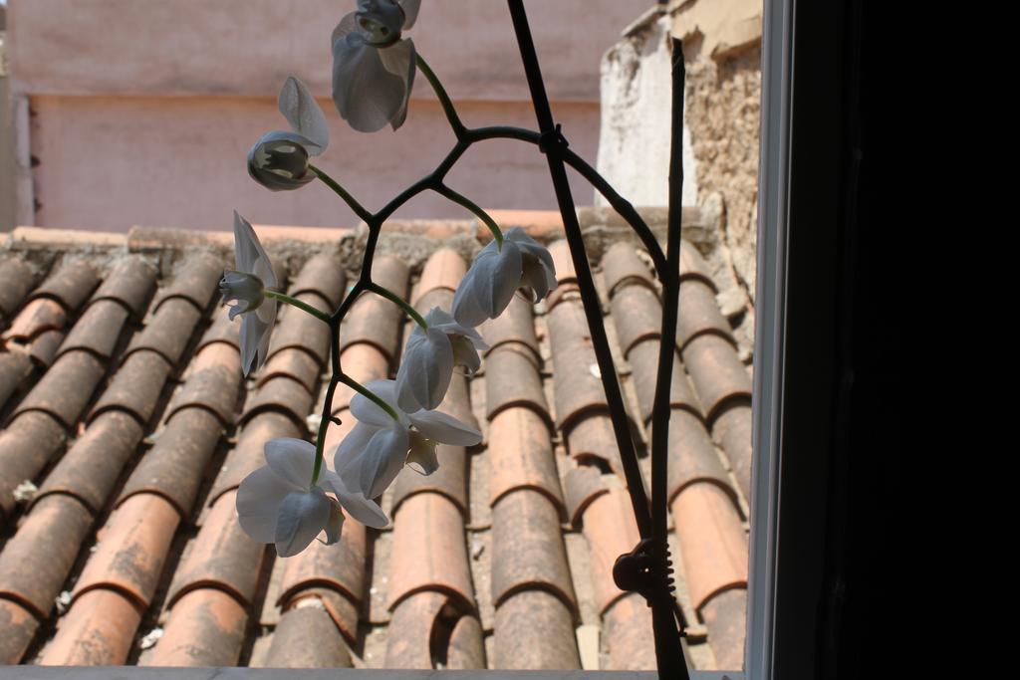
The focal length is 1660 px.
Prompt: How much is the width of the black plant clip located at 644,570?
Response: About 2.9 centimeters

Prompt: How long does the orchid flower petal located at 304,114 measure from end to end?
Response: About 3.7 centimeters

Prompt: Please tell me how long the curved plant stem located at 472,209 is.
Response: About 3.7 centimeters

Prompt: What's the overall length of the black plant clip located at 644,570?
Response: About 5.0 centimeters

